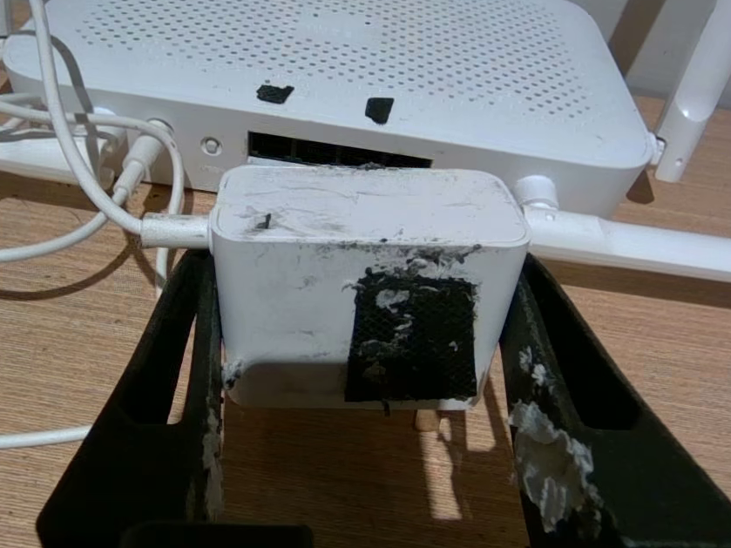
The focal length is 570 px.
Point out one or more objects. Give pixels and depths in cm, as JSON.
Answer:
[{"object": "adapter", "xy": [361, 280], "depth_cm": 10.4}, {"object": "router", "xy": [326, 54], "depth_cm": 18.0}]

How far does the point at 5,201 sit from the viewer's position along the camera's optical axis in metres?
0.166

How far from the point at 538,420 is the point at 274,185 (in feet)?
0.211

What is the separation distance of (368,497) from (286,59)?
0.129m

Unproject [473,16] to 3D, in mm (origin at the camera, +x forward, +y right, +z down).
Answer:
(213, 39, -95)

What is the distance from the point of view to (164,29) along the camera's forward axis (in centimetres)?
17.7

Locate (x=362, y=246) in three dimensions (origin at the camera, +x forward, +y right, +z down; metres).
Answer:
(0.100, -0.001, -0.005)

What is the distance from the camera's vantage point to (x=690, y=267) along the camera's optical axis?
6.55 inches

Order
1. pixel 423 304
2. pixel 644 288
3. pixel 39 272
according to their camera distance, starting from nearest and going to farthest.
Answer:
pixel 423 304 < pixel 39 272 < pixel 644 288

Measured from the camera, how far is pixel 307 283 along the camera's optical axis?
104 millimetres

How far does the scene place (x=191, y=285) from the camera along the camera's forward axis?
107 millimetres

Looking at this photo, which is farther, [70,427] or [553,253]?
[553,253]

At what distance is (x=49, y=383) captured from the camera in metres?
0.133

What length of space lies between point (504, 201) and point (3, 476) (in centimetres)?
12.3

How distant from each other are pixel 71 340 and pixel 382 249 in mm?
92

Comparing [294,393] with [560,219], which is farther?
[560,219]

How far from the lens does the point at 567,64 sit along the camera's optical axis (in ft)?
0.653

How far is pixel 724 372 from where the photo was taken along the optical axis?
0.176 meters
